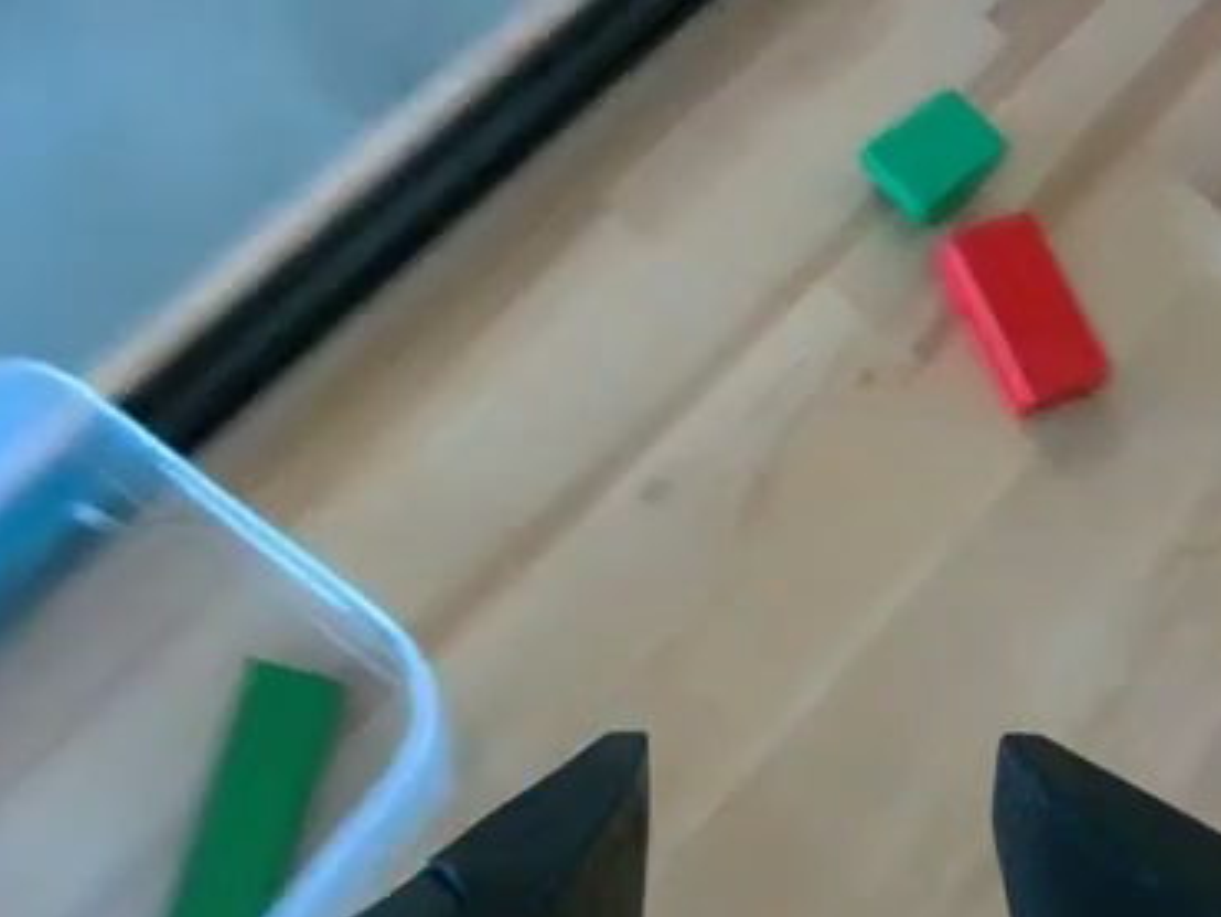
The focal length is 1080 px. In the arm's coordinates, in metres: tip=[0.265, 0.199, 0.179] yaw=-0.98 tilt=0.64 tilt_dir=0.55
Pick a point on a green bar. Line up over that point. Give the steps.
Green bar: at (263, 802)
Spot straight below the gripper: (759, 872)
Gap right in the picture: about -0.131 m
Gap up in the picture: about 0.016 m
Picture right, in the arm's axes = (cos(yaw), sin(yaw)) = (cos(-0.98), sin(-0.98)) = (0.557, -0.830)
Picture up, in the arm's axes = (-sin(yaw), cos(yaw)) = (0.830, 0.557)
Move = gap right * picture right + gap up * picture up = -0.131 * (0.557, -0.830) + 0.016 * (0.830, 0.557) = (-0.060, 0.118) m
New position = tip + move = (0.265, 0.199) + (-0.060, 0.118) = (0.205, 0.317) m
Distance to move = sqrt((-0.060)^2 + 0.118^2) = 0.132 m
Already lined up (within 0.02 m)? 0.132 >= 0.02, so no
